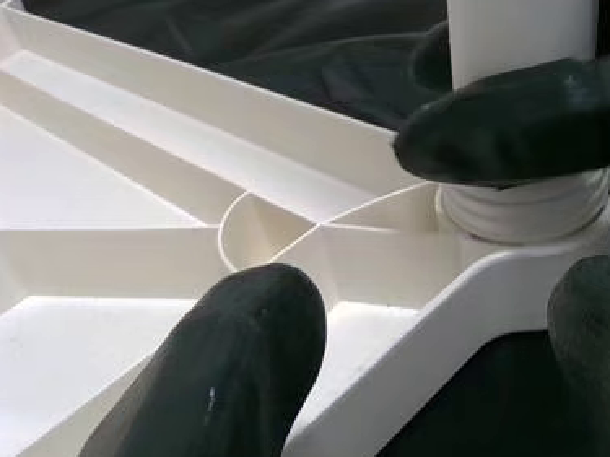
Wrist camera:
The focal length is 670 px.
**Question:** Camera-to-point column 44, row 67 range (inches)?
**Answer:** roughly 14.7 inches

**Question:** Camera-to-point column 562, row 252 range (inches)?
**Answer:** roughly 5.9 inches

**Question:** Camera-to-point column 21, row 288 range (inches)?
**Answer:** roughly 8.7 inches

